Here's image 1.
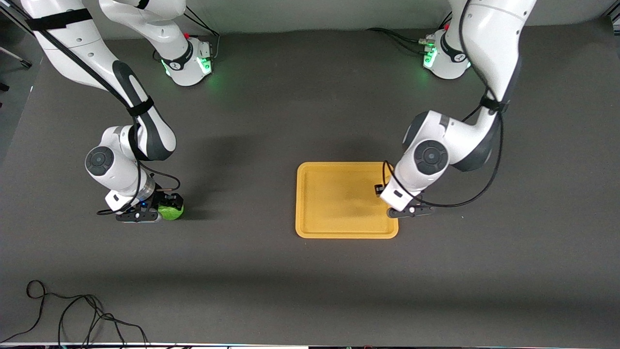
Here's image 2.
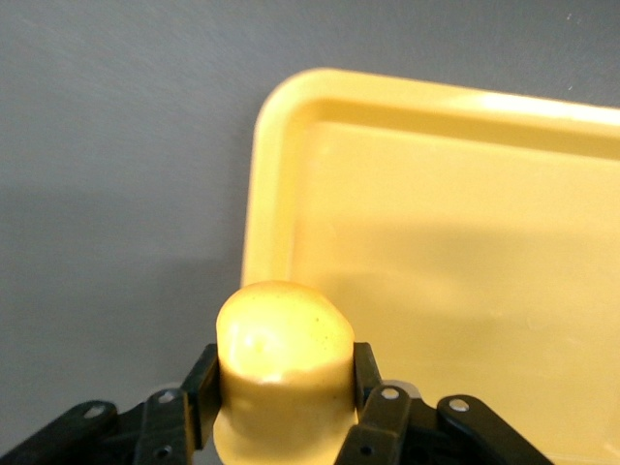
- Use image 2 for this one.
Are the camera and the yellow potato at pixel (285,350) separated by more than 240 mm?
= No
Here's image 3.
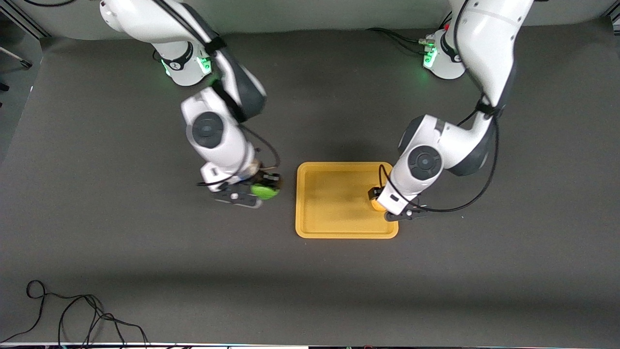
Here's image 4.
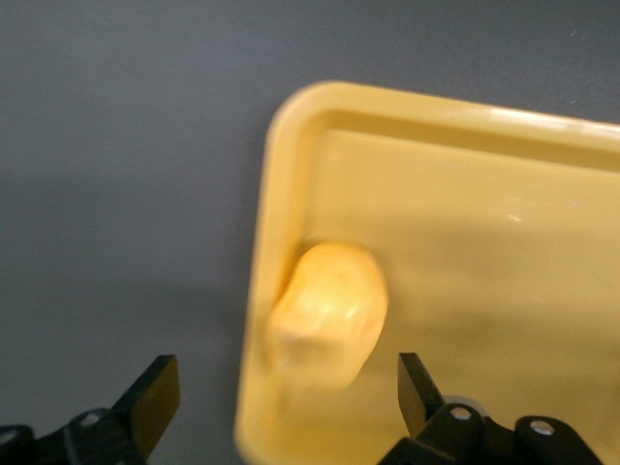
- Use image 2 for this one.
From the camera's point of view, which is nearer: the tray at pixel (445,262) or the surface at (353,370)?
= surface at (353,370)
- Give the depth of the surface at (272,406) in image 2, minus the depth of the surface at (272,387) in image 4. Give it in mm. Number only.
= -134
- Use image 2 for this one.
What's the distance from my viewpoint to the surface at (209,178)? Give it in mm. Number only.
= 232
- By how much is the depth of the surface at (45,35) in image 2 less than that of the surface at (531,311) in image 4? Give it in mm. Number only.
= 40
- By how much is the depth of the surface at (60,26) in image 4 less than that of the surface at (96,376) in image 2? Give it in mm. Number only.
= 41
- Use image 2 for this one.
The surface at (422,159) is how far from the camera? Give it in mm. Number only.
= 228
